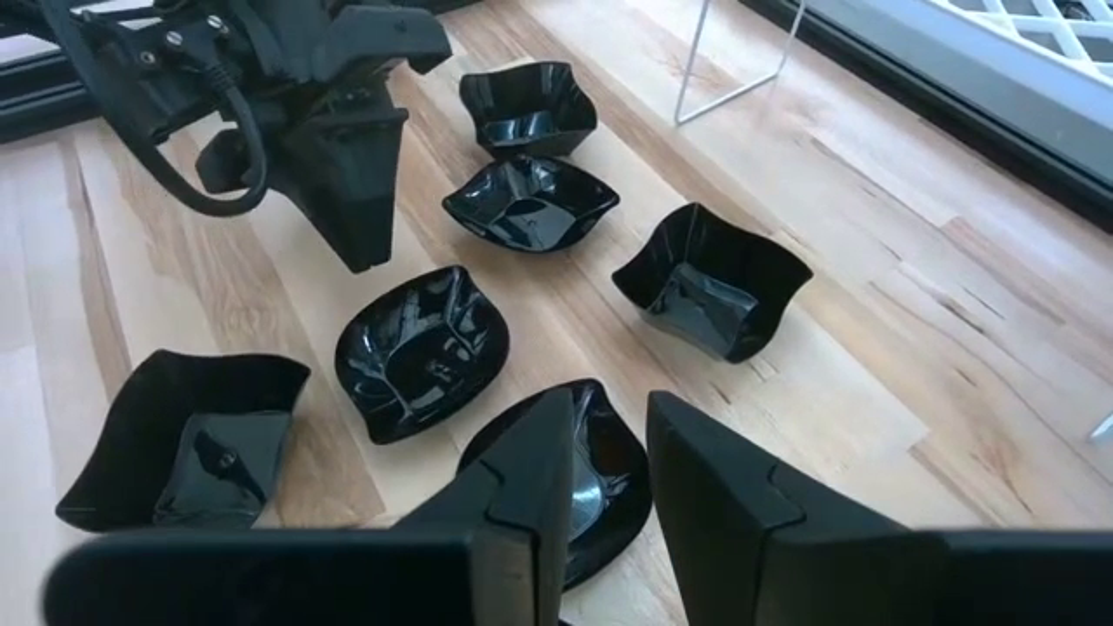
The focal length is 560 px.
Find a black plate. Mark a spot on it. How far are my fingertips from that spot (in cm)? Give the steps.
Where the fingertips would meet: at (610, 413), depth ≈ 10.9 cm
Black plate: at (183, 463), depth ≈ 25.2 cm
Forward = object depth − fingertip depth = 25.2 − 10.9 = 14.3 cm
Right of the fingertips ≈ -17.9 cm
Down from the fingertips ≈ 4.8 cm
Total distance = √(forward² + right² + down²) = √(14.3² + (-17.9)² + 4.8²) = 23.4 cm
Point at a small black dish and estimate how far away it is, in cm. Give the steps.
Location: (423, 346)
Edge pixels: (347, 393), (496, 310)
Apparent size = √((496 − 347)² + (393 − 310)²) = 171 px
Physical size ≈ 8.6 cm
Depth = focal length × physical size ÷ apparent size = 560 × 8.6 ÷ 171 = 28.2 cm
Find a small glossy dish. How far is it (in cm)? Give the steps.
Location: (531, 110)
Edge pixels: (474, 123), (590, 101)
Apparent size = √((590 − 474)² + (123 − 101)²) = 118 px
Physical size ≈ 8.4 cm
Depth = focal length × physical size ÷ apparent size = 560 × 8.4 ÷ 118 = 39.9 cm
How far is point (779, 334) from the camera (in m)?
0.326
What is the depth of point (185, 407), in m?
0.264
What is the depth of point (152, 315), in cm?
32.7
